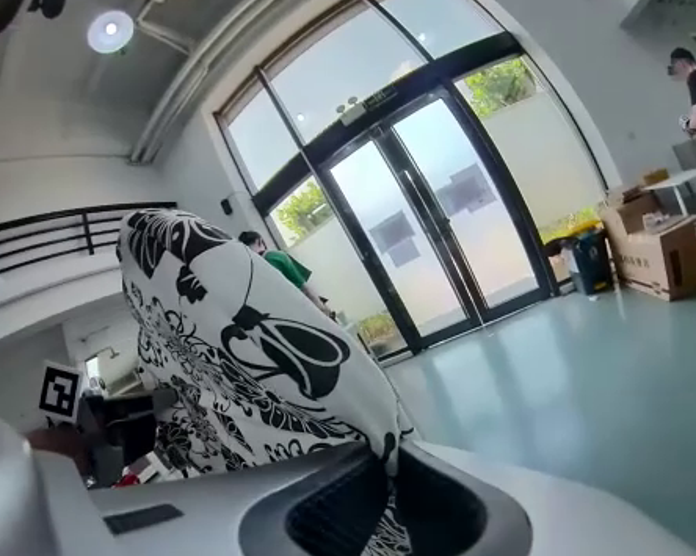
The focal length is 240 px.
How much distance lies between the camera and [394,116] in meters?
2.144

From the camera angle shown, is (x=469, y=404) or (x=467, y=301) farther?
(x=467, y=301)

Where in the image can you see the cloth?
(237, 353)

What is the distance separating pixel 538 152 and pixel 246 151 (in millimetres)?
3266

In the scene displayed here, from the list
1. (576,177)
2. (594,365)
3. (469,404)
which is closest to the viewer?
(594,365)

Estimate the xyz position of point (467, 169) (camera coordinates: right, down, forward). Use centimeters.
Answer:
(104.2, -103.7, 195.0)

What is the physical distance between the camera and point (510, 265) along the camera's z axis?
6.215 feet

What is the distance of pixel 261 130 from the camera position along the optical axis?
2.844 metres

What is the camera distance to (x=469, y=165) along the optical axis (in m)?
1.938

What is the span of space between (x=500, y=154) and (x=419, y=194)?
0.844m

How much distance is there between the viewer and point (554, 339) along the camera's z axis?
116.8cm

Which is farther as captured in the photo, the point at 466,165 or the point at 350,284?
the point at 350,284

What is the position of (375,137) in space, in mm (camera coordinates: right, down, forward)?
(223, -1414, 2262)

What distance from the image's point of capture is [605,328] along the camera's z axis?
90.3 centimetres

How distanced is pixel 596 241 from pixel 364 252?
212.3 centimetres

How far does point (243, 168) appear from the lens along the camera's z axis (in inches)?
118.04

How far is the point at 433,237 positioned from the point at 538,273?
106.2 centimetres

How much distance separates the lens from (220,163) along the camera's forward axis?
278.6 cm
